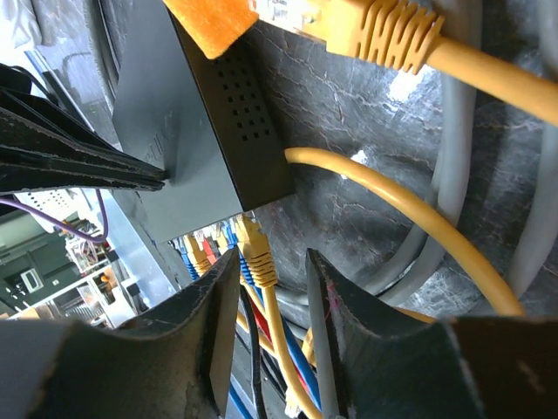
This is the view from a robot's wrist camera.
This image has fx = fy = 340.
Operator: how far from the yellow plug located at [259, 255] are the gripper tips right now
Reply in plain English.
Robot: The fingertips are 6 mm from the yellow plug located at [259, 255].
